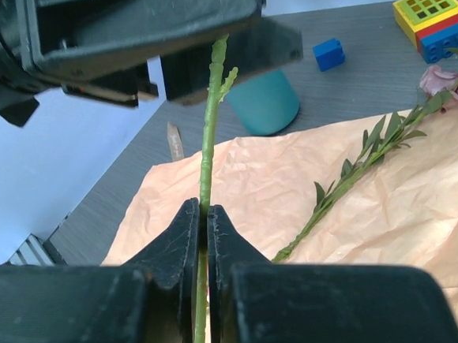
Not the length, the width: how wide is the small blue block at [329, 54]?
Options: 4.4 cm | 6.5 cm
4.4 cm
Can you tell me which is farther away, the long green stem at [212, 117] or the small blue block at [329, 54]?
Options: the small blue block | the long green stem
the small blue block
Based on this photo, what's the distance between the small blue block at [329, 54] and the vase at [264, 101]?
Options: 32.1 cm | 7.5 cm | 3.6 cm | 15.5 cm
15.5 cm
